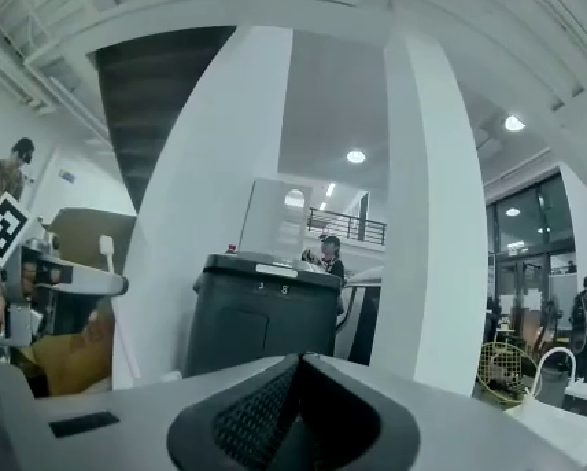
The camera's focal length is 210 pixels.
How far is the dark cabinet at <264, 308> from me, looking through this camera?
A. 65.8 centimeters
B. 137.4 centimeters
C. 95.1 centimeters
A
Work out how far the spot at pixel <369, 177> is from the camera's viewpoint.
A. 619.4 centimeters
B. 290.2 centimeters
A
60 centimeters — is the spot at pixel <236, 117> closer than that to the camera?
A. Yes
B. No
B
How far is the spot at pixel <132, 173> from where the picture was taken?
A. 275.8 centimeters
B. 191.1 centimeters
B
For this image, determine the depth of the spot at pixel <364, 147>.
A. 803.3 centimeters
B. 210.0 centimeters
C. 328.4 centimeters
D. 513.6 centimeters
D
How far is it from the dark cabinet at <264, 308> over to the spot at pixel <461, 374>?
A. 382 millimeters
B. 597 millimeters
B
